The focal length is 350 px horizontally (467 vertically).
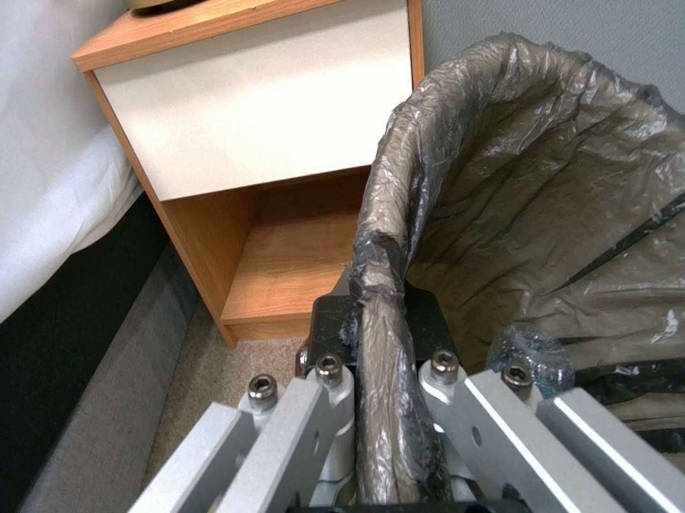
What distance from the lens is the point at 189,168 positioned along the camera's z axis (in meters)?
0.472

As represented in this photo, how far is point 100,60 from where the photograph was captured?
40.1 centimetres

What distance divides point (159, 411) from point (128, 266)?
0.705ft

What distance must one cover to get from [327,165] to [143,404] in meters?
0.434

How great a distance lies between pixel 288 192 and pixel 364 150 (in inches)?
15.64

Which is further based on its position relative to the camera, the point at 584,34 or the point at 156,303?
the point at 156,303

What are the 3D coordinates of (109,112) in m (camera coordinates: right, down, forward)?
(-0.295, -0.138, 0.439)

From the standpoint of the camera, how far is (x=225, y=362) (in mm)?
660

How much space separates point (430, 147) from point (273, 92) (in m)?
0.313

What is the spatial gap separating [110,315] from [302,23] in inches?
15.86

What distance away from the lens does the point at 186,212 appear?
0.565 meters

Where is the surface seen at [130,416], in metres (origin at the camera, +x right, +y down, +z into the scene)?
(-0.335, 0.189, 0.545)

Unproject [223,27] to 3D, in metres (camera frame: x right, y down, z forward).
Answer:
(-0.125, -0.182, 0.366)

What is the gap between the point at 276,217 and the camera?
76.3cm

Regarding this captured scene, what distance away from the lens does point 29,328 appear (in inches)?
14.75

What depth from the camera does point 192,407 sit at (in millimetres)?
624

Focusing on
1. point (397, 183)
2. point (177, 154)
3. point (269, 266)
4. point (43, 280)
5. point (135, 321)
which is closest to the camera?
point (397, 183)

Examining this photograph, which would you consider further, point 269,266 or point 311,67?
point 269,266

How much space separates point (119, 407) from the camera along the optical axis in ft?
1.729

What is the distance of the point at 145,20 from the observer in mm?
428

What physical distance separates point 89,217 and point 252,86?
0.239 meters

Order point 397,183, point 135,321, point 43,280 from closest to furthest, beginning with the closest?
point 397,183
point 43,280
point 135,321

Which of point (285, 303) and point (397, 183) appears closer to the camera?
point (397, 183)
